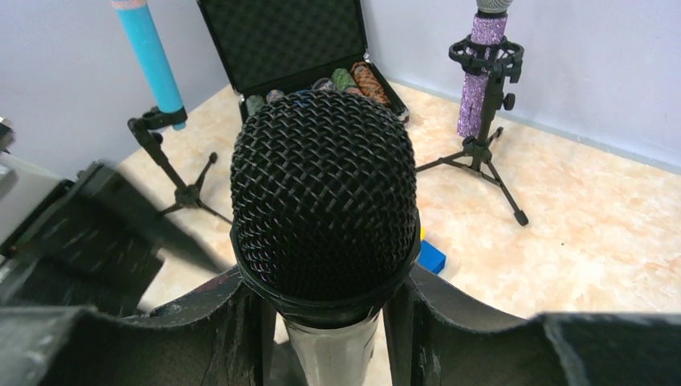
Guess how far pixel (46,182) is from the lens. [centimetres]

19.2 cm

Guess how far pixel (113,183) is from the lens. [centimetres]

20.3 cm

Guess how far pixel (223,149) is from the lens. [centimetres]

69.6 cm

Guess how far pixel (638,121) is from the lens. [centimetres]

52.9 cm

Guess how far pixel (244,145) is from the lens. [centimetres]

8.0 cm

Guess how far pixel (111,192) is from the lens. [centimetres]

20.1 cm

